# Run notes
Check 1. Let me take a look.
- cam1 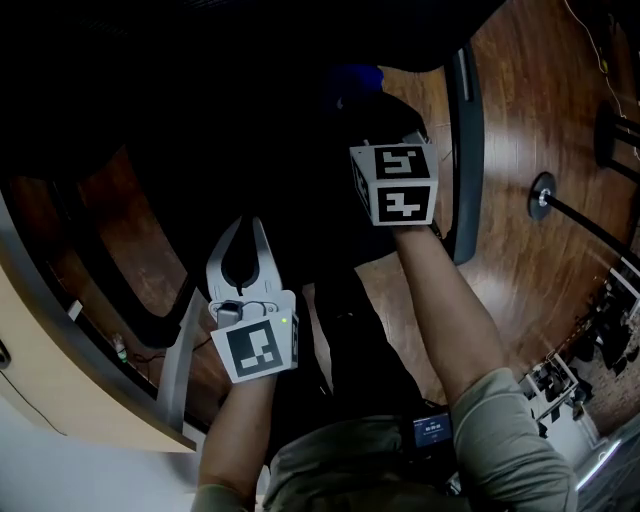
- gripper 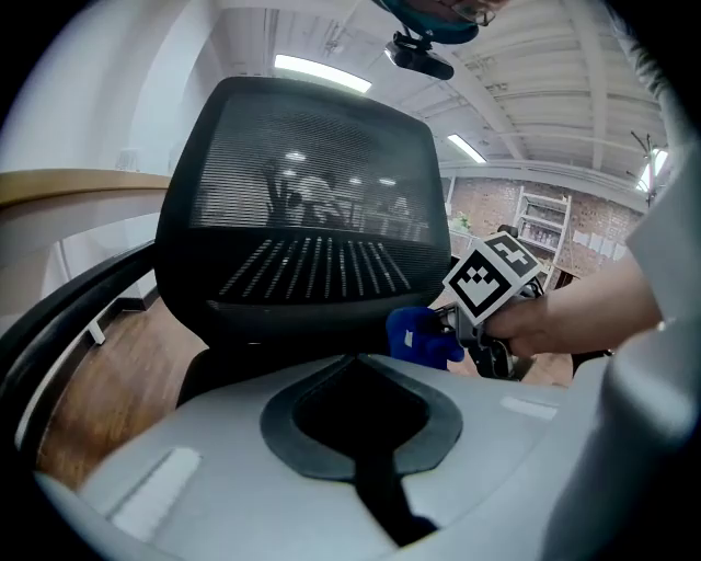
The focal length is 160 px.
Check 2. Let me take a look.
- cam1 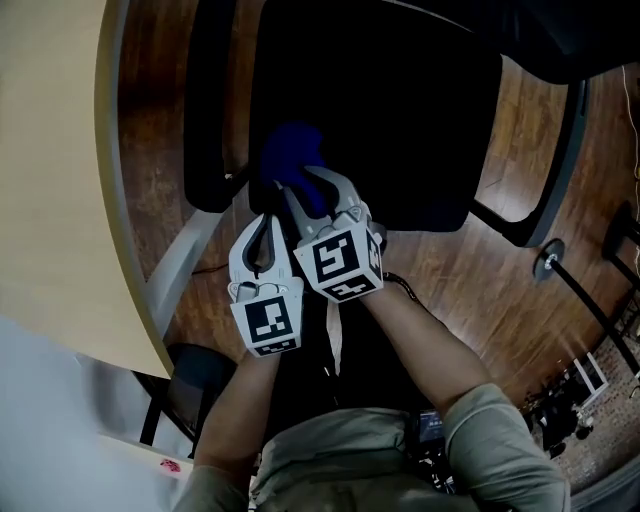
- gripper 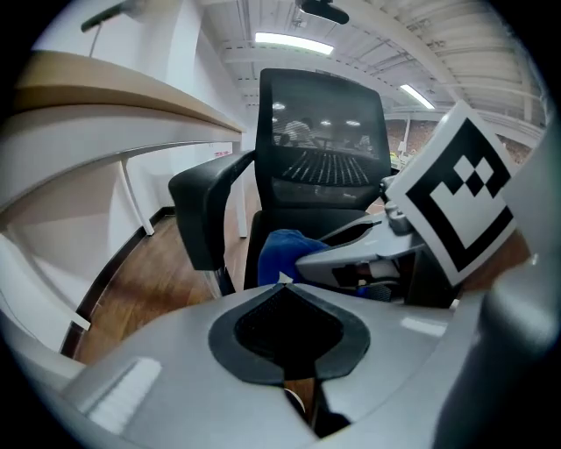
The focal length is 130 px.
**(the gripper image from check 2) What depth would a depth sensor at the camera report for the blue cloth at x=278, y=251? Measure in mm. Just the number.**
154

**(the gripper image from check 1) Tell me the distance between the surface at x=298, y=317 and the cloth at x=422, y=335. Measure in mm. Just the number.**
218

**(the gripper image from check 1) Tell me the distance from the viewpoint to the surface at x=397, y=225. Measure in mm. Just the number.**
282

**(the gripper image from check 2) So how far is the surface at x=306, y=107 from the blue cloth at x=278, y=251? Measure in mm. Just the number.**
465

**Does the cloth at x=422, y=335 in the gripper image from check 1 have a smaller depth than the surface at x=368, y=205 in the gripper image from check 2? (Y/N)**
Y

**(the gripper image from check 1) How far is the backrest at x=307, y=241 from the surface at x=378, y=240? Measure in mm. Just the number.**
118

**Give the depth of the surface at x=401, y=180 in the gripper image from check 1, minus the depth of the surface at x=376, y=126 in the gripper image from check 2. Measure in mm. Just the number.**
-89

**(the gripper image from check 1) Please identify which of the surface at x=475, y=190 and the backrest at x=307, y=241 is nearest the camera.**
backrest at x=307, y=241

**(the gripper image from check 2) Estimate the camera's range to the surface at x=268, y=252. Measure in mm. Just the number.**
161

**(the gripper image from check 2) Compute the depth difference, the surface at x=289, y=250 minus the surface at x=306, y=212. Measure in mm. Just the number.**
-334

